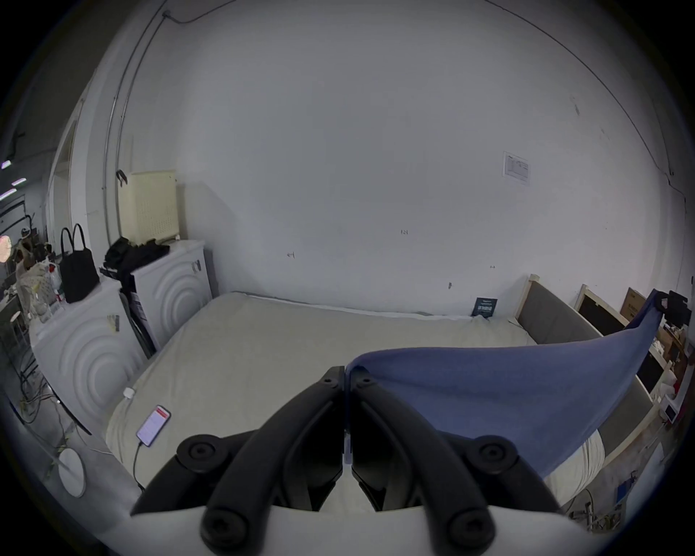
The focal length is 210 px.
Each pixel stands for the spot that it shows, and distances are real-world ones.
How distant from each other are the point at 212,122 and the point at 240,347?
142.9 centimetres

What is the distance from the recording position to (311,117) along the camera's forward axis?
2.941 feet

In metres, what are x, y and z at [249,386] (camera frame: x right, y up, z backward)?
(-0.343, -0.378, -0.607)

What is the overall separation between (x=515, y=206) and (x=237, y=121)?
5.910 ft

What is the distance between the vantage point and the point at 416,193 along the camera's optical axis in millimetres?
1006

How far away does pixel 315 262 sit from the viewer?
1.205 m

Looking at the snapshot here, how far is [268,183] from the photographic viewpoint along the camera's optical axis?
1061mm

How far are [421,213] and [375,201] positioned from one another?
256 millimetres

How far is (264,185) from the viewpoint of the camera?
1.067 metres

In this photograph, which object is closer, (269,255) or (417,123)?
(417,123)

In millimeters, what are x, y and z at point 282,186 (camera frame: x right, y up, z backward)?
(-374, 527, -1063)

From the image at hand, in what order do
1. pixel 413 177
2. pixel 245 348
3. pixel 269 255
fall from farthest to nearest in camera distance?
pixel 269 255 > pixel 413 177 > pixel 245 348

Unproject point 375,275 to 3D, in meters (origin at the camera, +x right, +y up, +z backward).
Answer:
(0.160, 0.020, -1.199)

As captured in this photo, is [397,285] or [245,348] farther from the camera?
[397,285]

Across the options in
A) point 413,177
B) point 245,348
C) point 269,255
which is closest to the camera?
point 245,348

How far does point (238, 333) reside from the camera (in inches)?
33.47

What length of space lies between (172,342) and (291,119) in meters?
1.310

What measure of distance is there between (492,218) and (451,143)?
492 millimetres

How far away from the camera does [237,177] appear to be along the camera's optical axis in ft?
3.475

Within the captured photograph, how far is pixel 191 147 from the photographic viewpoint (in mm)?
985

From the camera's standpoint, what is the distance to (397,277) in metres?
1.189

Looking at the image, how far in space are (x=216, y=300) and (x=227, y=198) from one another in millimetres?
648

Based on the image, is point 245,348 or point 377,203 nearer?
point 245,348
